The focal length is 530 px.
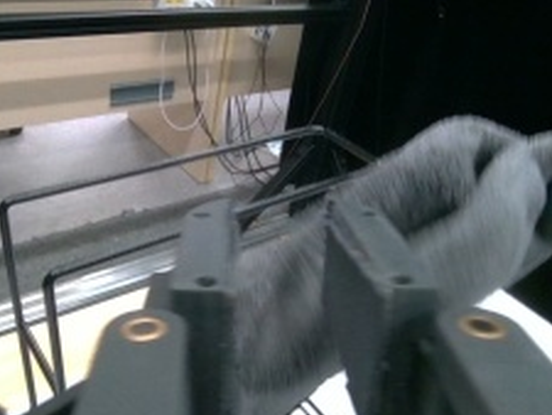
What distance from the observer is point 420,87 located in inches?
62.35

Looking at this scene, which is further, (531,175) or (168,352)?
(531,175)

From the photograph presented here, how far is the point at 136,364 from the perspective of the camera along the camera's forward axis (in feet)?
0.199

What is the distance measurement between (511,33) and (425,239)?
137.2 cm

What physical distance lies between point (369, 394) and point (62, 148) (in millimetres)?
2065

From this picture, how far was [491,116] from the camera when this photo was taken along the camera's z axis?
1427 millimetres

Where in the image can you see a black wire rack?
(8,251)

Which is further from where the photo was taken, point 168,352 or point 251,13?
point 251,13

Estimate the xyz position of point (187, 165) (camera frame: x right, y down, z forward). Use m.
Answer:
(-0.333, -0.155, 1.971)

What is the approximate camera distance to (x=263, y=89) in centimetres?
187.1

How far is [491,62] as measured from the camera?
1.399 m

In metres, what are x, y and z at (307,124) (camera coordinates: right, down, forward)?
(0.093, -0.256, 1.662)

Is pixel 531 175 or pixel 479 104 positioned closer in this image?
pixel 531 175

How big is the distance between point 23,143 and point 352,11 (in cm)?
127.6

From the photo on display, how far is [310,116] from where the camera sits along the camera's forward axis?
164.9 cm

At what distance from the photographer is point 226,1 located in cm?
156.3

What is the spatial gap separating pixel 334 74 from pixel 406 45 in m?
0.214

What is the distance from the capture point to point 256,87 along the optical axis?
1.846 m

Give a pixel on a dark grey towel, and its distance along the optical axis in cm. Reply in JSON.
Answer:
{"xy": [452, 187], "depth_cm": 16.3}
